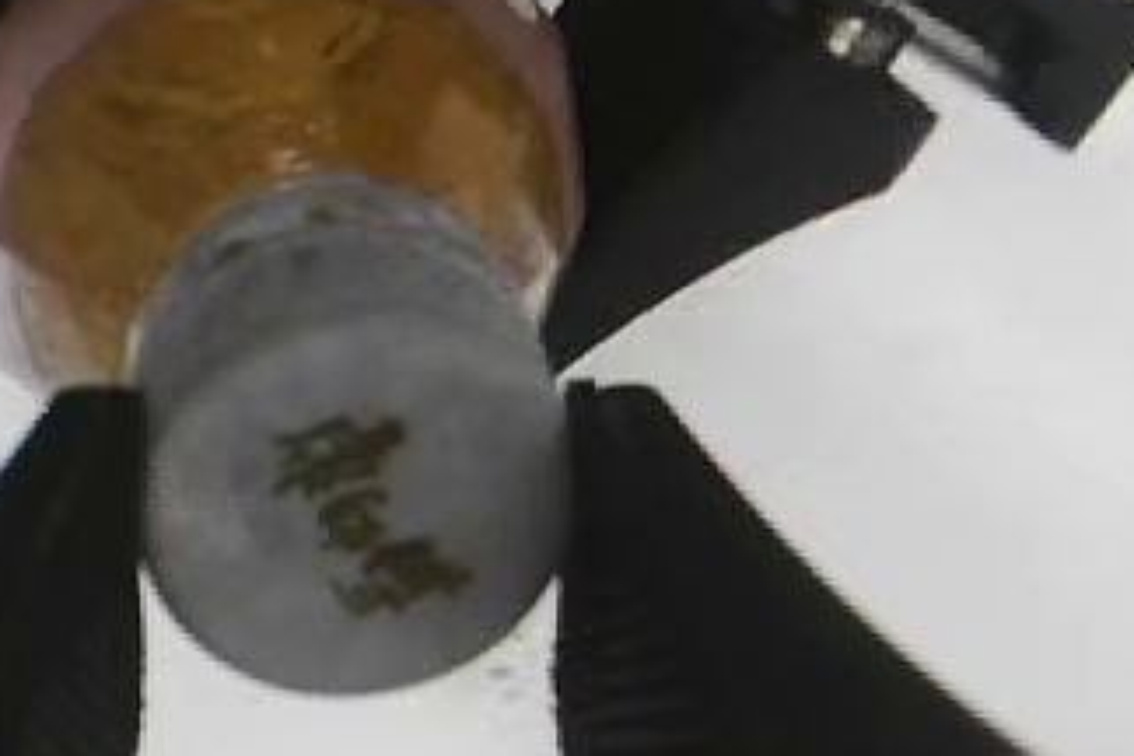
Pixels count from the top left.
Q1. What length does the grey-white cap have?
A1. 37mm

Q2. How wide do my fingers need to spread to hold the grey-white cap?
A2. 26mm

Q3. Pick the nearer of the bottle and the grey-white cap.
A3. the grey-white cap

